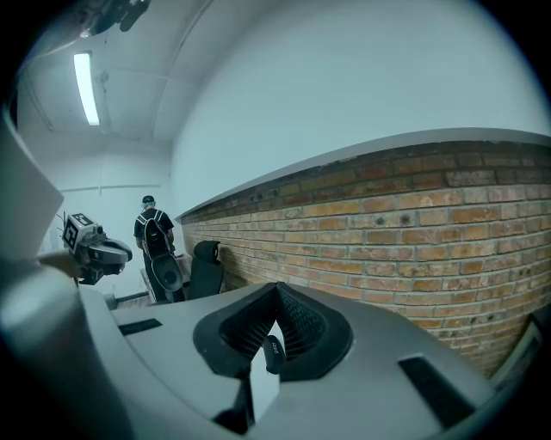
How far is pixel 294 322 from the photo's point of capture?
0.234 feet

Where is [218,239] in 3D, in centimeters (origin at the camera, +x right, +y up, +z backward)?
(-56.7, -18.6, -116.4)

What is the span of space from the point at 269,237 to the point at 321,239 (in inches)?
12.09

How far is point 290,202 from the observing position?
61.4 centimetres

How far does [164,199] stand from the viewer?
7.235 feet

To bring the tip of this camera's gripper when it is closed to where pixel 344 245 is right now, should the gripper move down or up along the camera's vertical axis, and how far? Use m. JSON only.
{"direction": "down", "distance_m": 0.047}

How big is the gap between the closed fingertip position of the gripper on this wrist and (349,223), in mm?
445

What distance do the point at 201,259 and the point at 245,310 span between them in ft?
3.778

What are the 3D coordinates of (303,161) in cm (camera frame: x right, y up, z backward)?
(8.5, 19.5, -40.4)

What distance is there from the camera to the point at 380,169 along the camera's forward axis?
0.362 meters

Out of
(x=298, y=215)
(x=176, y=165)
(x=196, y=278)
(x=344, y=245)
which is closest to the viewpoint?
(x=344, y=245)

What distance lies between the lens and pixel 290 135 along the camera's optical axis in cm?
41.2

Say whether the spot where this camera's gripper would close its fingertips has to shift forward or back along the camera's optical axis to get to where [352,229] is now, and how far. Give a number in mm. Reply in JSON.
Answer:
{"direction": "forward", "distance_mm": 341}

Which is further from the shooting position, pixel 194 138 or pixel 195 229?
pixel 195 229

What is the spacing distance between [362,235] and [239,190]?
2.208 ft

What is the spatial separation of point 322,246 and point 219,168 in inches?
29.41

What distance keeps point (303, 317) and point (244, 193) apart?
841 millimetres

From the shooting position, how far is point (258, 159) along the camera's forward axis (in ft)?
1.713

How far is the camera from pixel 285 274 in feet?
2.204

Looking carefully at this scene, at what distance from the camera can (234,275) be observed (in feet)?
3.382

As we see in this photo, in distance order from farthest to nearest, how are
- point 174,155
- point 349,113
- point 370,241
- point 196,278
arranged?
point 174,155 → point 196,278 → point 370,241 → point 349,113

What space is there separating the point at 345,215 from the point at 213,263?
934mm

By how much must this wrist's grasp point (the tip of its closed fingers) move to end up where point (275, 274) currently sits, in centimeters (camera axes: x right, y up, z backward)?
(-0.4, -26.5, -61.1)

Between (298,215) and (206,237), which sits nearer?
(298,215)

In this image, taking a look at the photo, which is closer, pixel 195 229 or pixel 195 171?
pixel 195 171

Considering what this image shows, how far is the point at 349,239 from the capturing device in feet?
1.502

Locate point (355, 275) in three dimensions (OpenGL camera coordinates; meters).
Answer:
(0.304, -0.220, -0.446)
